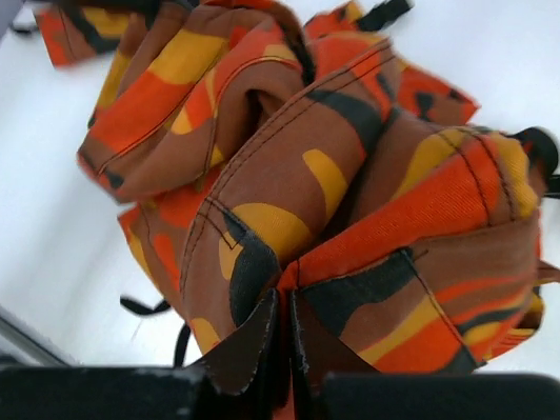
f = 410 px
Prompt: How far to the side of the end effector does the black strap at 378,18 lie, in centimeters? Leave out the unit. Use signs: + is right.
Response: 7.5

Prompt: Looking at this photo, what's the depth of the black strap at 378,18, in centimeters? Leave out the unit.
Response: 34.2

